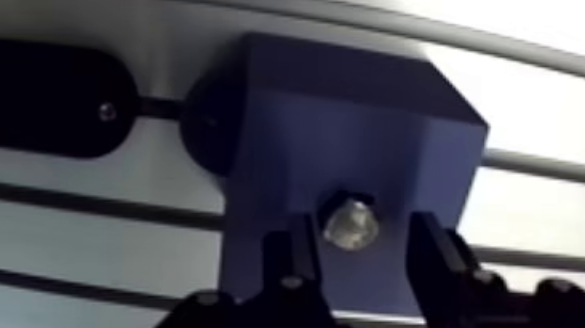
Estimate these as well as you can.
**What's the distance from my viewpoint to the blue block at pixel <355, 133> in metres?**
0.177m

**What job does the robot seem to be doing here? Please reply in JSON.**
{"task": "apparently reaching for the shiny metal piece, either to grasp it or after placing it"}

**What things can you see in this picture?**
A dark blue block with a shiny metal piece in it, a black rounded part joined by a thin rod, dark gripper fingers and a pale grooved surface.

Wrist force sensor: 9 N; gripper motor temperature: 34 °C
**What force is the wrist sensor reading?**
9 N

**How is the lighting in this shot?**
Uneven, with glare at the right and deep shadows.

